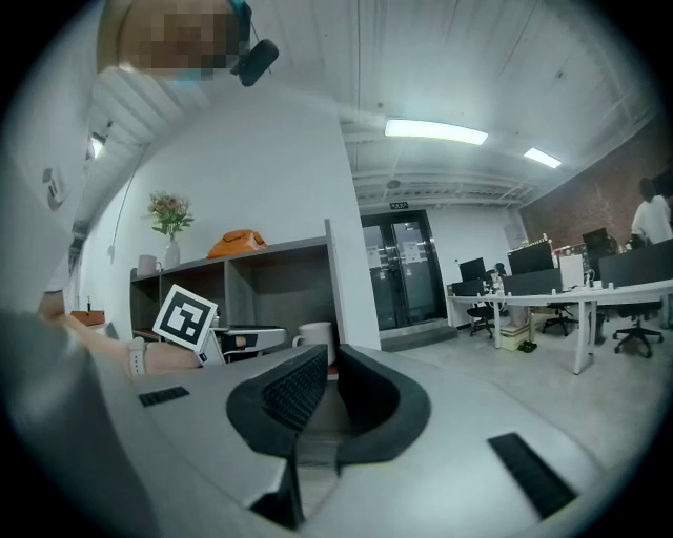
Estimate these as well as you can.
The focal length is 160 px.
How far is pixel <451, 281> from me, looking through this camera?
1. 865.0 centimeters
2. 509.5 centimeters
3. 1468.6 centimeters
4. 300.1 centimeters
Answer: 4. 300.1 centimeters
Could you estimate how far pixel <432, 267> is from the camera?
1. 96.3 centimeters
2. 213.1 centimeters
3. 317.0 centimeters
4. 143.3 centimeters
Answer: 3. 317.0 centimeters
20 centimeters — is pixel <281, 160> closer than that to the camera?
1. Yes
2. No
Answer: 2. No
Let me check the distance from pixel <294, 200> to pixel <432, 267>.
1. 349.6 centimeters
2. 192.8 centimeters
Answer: 1. 349.6 centimeters
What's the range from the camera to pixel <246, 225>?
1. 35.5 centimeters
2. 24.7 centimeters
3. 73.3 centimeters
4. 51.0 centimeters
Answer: 4. 51.0 centimeters
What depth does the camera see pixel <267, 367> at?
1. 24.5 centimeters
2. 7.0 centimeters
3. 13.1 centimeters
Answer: 2. 7.0 centimeters
